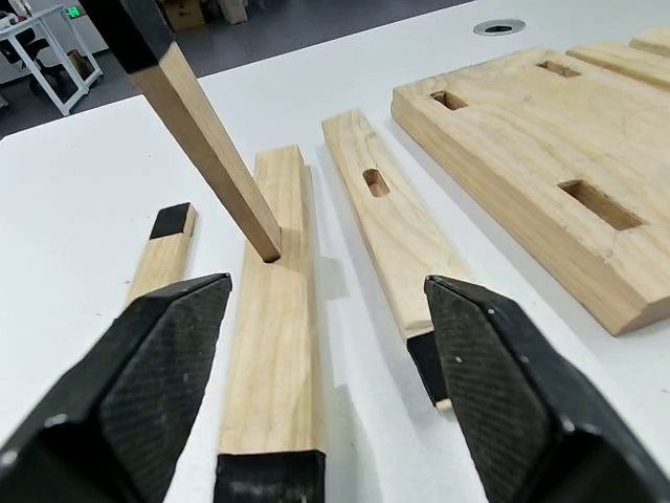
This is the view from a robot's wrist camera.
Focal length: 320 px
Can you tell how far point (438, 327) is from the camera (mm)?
88 mm
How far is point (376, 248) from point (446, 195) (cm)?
8.0 cm
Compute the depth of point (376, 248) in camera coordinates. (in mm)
156 mm
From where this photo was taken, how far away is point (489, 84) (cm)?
23.8 cm
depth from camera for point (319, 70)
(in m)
0.388 m
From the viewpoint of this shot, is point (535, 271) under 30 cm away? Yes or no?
yes
